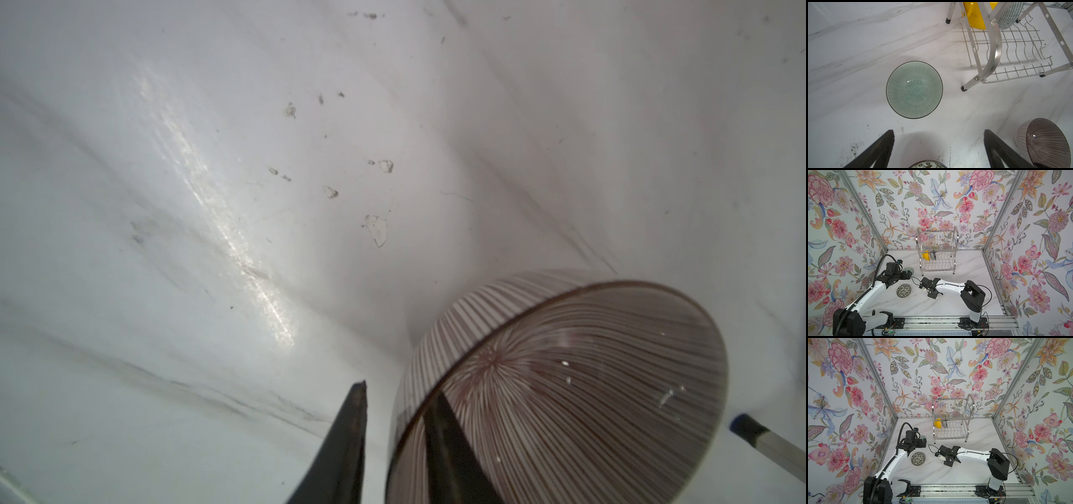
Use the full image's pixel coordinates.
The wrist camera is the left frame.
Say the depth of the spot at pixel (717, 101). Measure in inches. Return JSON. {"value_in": 5.2}
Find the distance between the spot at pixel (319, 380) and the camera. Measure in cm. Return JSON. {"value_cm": 13.2}
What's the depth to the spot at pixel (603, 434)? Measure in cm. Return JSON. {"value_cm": 11.6}
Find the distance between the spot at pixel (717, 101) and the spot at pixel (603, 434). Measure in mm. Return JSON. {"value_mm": 151}
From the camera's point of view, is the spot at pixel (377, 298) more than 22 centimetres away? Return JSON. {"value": false}
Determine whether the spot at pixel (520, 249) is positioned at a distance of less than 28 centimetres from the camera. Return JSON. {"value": true}
